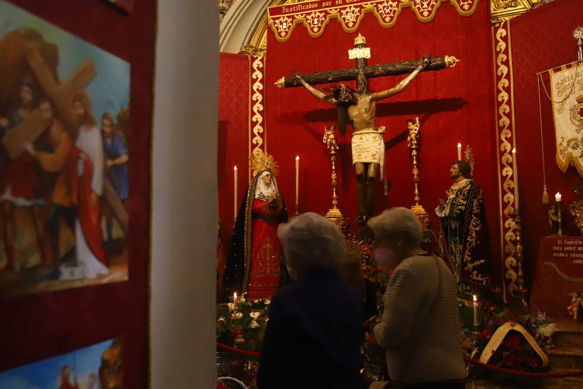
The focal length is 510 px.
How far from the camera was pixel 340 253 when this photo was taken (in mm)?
1740

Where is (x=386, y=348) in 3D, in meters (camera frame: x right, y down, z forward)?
(0.38, 0.62, 2.04)

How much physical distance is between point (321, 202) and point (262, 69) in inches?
92.8

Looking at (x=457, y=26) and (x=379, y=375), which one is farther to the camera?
(x=457, y=26)

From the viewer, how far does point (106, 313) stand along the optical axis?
4.01 feet

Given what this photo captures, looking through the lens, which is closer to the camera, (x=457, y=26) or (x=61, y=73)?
(x=61, y=73)

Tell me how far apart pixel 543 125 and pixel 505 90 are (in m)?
0.74

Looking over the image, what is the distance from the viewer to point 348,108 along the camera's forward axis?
6800 millimetres

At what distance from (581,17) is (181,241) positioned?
6.46 metres

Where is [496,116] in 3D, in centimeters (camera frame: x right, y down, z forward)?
(279, -107, 698)

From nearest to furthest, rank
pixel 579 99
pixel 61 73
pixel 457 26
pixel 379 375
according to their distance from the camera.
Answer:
pixel 61 73 < pixel 379 375 < pixel 579 99 < pixel 457 26

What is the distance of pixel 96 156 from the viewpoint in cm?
117

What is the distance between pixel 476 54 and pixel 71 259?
697cm

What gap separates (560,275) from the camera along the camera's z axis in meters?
5.58

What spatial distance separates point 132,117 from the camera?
1.33m

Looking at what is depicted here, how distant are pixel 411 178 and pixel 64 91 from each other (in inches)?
257

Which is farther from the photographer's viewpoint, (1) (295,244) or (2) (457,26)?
(2) (457,26)

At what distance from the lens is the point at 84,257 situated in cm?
113

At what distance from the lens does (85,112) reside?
1.14 meters

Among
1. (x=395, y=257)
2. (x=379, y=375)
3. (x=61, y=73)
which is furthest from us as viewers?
(x=379, y=375)

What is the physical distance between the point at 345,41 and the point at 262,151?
2070 millimetres

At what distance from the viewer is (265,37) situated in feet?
27.7

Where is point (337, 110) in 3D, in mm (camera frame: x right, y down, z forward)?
(631, -1164, 6991)
